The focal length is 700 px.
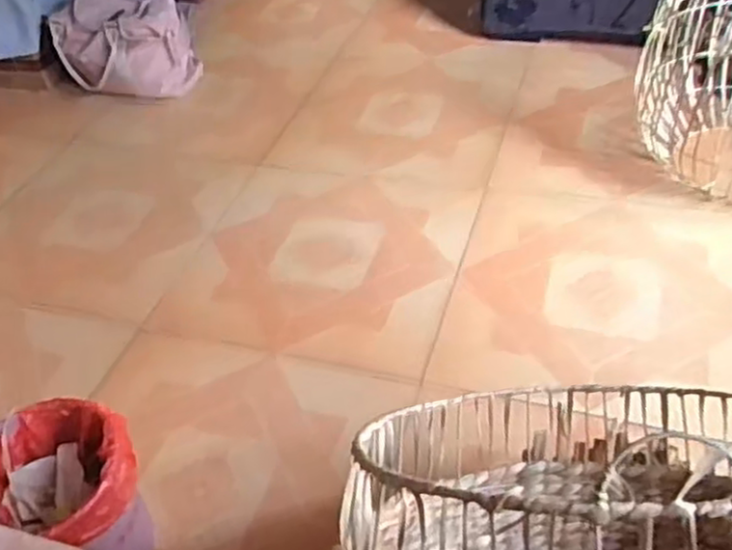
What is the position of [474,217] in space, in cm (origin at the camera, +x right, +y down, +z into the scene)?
(24.1, -12.8, 156.1)

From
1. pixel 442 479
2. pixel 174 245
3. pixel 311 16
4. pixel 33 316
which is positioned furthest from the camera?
pixel 311 16

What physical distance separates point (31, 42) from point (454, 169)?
4.244 feet

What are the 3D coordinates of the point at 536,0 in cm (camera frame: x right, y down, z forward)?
(49.2, -78.9, 200.6)

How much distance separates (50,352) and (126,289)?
0.239 meters

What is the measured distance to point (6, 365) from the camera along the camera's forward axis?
4.497 feet

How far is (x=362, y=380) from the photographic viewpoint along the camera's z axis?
128.3 centimetres

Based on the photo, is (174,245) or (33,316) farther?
(174,245)

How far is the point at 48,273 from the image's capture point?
1.639 m

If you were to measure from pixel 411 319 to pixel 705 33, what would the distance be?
104.7cm

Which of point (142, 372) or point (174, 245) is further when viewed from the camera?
point (174, 245)

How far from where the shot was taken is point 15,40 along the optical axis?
2.021 meters

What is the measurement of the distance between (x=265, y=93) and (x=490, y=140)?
69.8cm

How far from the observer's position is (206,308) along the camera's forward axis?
1.391 metres

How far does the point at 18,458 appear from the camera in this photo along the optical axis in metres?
1.027

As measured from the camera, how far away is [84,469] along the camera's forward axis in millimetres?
1010

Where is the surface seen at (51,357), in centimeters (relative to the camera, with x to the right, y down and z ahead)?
(-62.4, 16.4, 141.1)

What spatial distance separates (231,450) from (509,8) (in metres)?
1.511

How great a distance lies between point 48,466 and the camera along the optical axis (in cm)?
105.4

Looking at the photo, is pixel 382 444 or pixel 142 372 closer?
pixel 382 444

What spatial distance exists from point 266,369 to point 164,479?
0.258 meters

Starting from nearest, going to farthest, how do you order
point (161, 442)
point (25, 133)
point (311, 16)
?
point (161, 442) < point (25, 133) < point (311, 16)

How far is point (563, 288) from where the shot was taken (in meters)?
1.434
